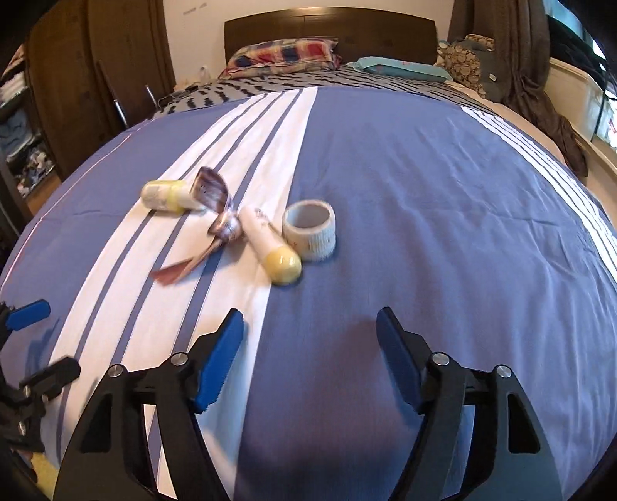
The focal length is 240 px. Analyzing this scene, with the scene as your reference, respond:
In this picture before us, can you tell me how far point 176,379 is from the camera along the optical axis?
60 millimetres

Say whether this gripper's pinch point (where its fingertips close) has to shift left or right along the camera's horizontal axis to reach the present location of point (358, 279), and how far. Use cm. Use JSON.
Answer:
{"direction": "right", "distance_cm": 2.9}

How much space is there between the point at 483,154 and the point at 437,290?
0.318 metres

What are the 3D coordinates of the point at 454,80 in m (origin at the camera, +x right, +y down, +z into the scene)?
(0.915, -1.084, 0.964)

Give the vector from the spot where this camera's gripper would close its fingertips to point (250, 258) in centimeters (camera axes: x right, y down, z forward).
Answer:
(-4.0, -3.4, 2.9)

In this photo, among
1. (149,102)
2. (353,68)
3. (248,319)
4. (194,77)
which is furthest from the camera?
(194,77)

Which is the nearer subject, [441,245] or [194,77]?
[441,245]

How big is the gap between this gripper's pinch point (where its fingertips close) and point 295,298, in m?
0.014

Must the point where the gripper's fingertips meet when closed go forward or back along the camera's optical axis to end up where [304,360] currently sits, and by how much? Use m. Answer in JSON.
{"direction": "back", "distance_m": 0.021}

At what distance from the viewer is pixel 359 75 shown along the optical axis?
852 mm

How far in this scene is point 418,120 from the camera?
1.178 ft

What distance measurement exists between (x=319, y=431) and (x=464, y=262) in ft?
0.446

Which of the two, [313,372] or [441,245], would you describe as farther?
[441,245]

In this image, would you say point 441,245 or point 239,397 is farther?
point 441,245

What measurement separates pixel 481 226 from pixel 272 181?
0.646 ft

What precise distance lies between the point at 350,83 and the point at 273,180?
713mm

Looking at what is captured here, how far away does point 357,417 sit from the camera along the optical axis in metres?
0.086

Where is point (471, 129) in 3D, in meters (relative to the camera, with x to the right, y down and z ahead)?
(0.354, -0.272, 0.373)

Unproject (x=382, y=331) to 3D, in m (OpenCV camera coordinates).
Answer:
(0.035, 0.036, 0.103)

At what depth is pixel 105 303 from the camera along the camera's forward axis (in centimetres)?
14.0

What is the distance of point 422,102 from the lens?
1.577 feet

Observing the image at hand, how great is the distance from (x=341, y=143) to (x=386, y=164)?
7.0 cm

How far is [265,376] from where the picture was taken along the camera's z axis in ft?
0.339

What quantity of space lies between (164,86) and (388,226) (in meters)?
2.137

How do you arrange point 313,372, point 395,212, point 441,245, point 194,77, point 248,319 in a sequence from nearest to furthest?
point 313,372 < point 248,319 < point 441,245 < point 395,212 < point 194,77

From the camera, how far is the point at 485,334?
0.100 m

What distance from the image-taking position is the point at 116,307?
137 mm
